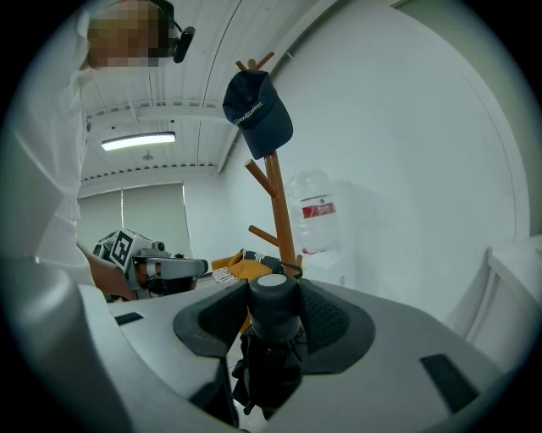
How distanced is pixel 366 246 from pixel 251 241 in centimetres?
180.8

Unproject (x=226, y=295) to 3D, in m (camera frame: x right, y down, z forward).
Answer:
(-0.032, 0.055, 0.078)

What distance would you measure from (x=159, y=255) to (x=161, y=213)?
3.674 m

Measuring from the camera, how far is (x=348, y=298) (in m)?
0.064

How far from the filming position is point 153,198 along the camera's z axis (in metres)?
2.646

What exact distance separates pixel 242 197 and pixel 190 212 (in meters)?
1.733

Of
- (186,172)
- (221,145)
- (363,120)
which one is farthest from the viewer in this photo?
(186,172)

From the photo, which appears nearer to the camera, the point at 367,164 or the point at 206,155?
the point at 367,164

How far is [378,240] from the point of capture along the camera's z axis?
0.561m

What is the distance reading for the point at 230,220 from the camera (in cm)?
323.6

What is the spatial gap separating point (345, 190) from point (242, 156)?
205.7 centimetres

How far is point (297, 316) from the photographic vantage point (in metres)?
0.097

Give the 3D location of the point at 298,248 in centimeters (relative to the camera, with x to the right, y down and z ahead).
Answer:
(18.0, 21.6, 84.5)

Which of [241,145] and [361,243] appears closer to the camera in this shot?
[361,243]

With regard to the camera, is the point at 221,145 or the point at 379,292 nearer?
the point at 379,292

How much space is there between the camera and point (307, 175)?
669 mm

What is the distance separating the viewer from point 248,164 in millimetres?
203

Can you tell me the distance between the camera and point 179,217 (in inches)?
116.15

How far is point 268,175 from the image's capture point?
0.280m

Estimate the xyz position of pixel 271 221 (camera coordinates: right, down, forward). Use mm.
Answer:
(-8, 59, 1605)

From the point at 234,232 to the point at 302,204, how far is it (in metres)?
2.660

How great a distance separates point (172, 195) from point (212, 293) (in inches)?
154.04

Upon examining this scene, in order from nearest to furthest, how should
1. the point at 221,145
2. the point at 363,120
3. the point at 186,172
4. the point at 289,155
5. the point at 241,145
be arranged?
the point at 363,120
the point at 289,155
the point at 241,145
the point at 221,145
the point at 186,172
